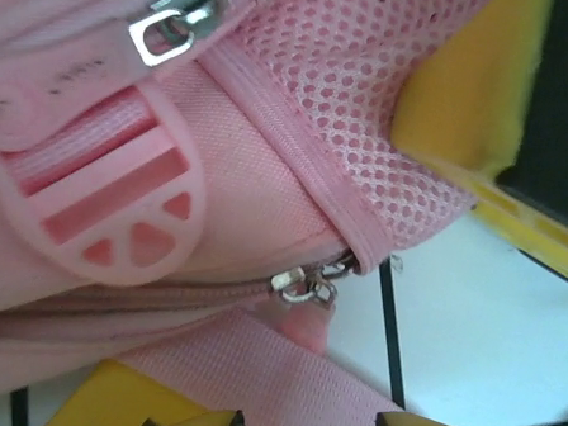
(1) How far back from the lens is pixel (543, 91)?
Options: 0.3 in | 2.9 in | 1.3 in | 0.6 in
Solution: 2.9 in
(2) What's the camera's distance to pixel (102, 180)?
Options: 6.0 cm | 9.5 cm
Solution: 9.5 cm
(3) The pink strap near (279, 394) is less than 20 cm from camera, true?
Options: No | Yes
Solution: Yes
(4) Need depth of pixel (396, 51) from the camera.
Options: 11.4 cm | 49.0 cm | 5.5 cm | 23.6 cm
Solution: 11.4 cm
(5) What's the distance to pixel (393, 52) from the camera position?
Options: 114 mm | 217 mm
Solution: 114 mm
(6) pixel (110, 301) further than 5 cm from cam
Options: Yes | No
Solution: Yes
